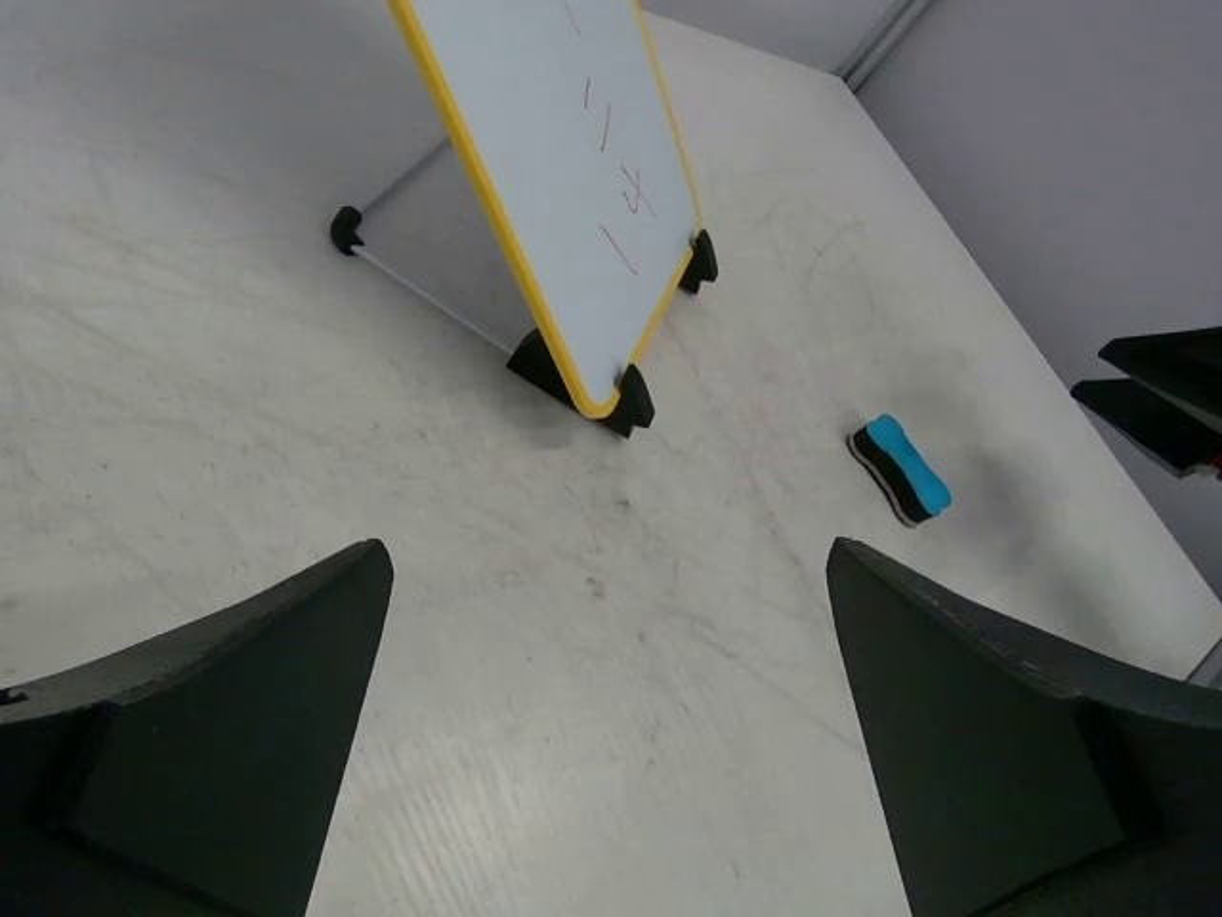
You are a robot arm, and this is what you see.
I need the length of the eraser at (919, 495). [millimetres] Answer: about 70 mm
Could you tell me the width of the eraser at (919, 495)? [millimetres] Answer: about 33 mm
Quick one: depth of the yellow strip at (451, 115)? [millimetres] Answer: about 259 mm
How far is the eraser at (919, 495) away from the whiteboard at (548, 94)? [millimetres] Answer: about 319 mm
